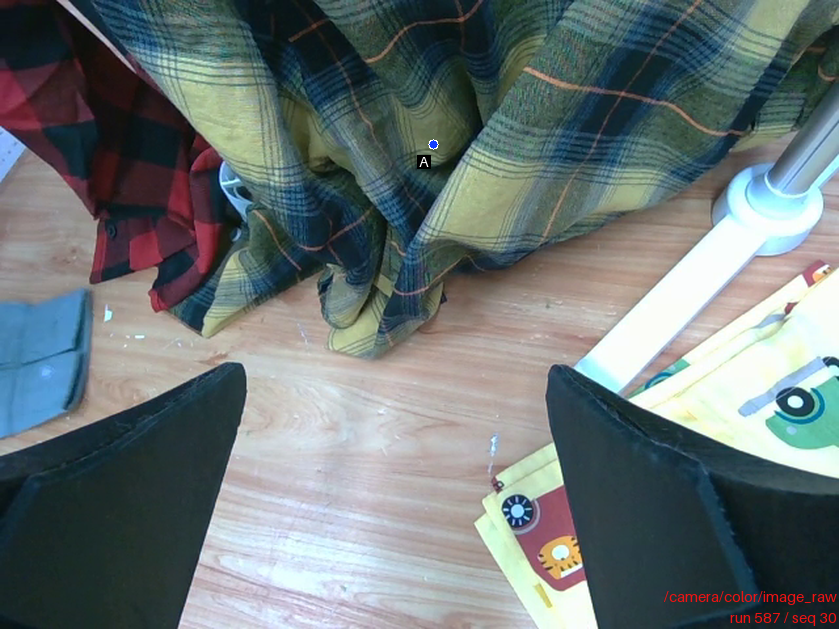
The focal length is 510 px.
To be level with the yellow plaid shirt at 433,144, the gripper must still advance 7.2 inches.
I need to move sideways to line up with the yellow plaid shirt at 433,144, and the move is 0.6 inches right.
